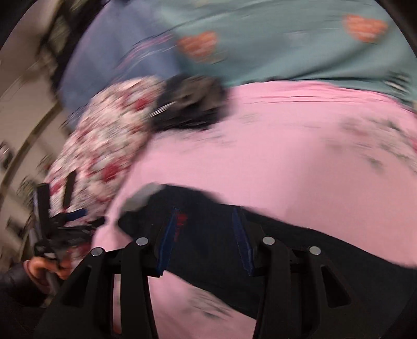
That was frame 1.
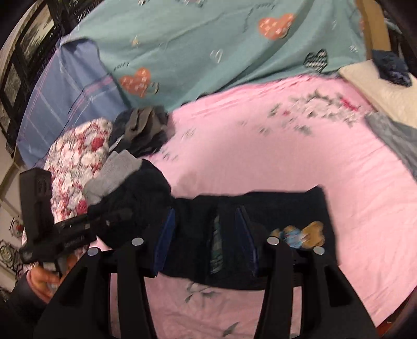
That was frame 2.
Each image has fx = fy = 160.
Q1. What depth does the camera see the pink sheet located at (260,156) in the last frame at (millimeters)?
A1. 354 mm

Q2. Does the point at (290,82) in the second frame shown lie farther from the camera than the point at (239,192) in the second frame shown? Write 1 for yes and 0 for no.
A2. 1

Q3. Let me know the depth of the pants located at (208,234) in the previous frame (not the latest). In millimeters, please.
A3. 246 mm

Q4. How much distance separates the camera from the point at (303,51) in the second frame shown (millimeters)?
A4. 408 mm

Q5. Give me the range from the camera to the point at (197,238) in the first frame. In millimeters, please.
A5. 246 mm

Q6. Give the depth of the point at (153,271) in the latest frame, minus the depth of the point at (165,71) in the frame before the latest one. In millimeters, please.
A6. -494 mm

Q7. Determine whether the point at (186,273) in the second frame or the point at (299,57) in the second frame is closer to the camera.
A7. the point at (186,273) in the second frame

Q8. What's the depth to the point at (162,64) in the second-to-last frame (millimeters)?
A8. 529 mm

